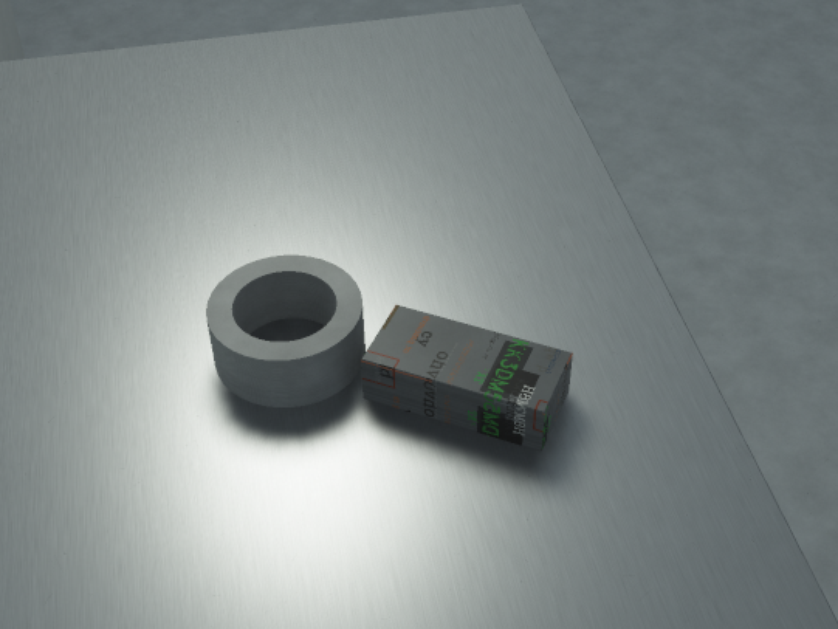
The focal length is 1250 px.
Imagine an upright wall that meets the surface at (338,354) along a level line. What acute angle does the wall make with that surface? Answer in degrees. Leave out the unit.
1

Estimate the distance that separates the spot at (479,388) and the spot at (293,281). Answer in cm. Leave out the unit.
17.8

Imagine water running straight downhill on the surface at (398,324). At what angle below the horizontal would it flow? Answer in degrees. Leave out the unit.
0

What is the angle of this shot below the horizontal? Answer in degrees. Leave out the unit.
43

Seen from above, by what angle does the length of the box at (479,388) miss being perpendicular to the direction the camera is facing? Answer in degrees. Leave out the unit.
23

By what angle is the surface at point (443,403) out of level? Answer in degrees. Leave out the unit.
90

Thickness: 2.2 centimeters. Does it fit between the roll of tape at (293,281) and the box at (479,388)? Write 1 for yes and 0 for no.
0

